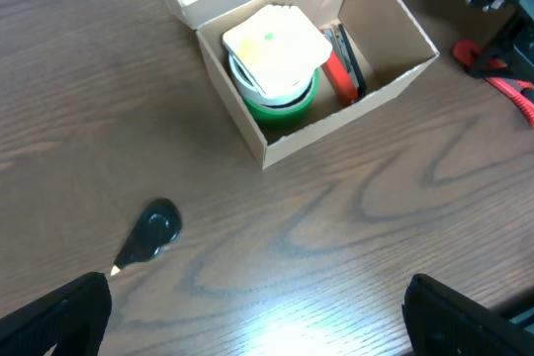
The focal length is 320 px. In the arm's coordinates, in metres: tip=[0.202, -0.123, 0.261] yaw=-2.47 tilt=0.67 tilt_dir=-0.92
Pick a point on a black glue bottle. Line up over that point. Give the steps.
Black glue bottle: pixel (155, 229)
Spot straight below the gripper: (249, 259)
Gap right in the image: about -0.104 m
Gap up in the image: about 0.032 m
Image right, in the arm's axes = (cos(yaw), sin(yaw)) = (cos(-2.47), sin(-2.47)) = (-0.783, -0.622)
Image up, in the arm's axes = (-sin(yaw), cos(yaw)) = (0.622, -0.783)
Move = gap right * image right + gap up * image up = -0.104 * (-0.783, -0.622) + 0.032 * (0.622, -0.783) = (0.101, 0.040) m
New position = tip + move = (0.202, -0.123) + (0.101, 0.040) = (0.303, -0.083) m
Distance to move = sqrt(0.101^2 + 0.040^2) = 0.109 m
Lined up before moving (within 0.02 m)? 0.109 >= 0.02, so no
